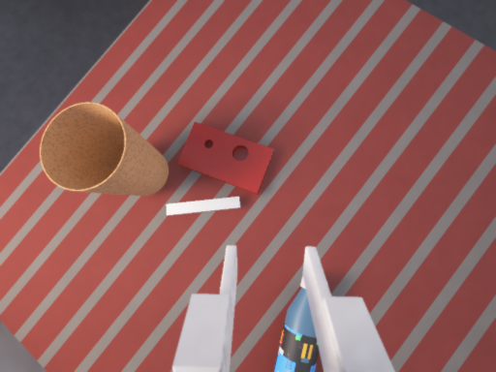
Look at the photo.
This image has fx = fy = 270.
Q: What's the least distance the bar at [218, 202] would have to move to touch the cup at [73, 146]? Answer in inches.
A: 1.1 in.
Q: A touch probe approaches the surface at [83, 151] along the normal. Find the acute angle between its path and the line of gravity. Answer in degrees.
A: 86 degrees.
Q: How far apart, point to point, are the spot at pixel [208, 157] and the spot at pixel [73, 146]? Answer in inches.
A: 6.8 in.
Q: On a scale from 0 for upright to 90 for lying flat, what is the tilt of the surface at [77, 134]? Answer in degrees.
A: 4 degrees.
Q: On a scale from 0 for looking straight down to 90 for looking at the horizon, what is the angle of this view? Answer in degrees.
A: 10 degrees.
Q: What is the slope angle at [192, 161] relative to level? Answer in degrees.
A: 0 degrees.
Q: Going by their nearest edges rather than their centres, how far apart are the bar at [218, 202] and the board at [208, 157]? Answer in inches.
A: 0.5 in.
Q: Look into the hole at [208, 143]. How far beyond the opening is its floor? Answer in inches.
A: 0.5 in.
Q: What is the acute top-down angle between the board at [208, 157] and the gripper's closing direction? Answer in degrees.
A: 20 degrees.
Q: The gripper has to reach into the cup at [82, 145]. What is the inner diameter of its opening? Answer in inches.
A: 3.7 in.
